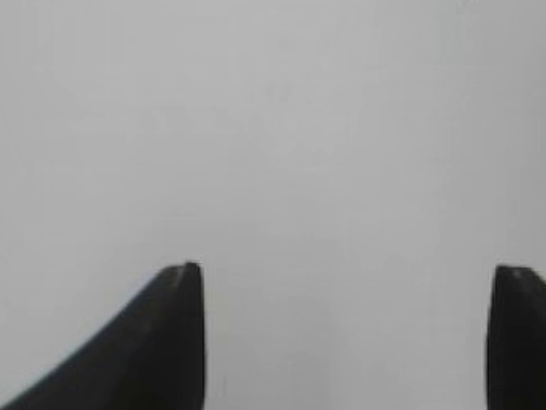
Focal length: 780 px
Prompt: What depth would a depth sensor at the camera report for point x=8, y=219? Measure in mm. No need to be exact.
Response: about 431 millimeters

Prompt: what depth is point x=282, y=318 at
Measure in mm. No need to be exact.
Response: about 389 millimeters

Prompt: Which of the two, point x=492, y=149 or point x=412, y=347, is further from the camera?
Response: point x=492, y=149

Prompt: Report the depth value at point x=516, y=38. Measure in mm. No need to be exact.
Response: about 495 millimeters

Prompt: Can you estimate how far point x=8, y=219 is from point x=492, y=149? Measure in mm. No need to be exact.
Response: about 270 millimeters

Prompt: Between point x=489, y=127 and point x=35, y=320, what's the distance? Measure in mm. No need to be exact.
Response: about 268 millimeters

